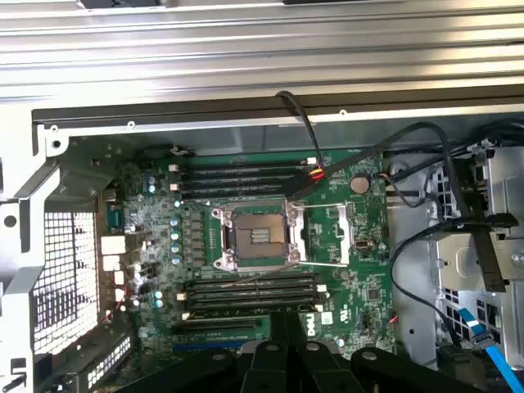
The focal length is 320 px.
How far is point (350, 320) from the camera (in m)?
0.355
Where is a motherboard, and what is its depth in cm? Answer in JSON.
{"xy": [232, 253], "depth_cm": 35.3}
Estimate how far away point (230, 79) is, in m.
0.384
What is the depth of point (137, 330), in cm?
35.0
